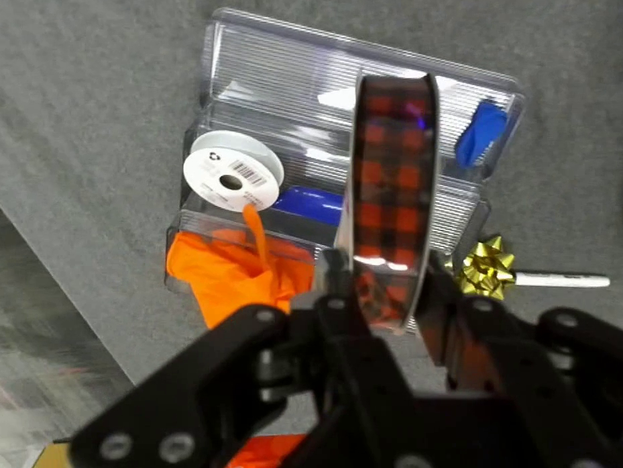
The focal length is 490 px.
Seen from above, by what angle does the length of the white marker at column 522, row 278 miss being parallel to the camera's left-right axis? 5°
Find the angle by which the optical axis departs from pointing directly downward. 36°
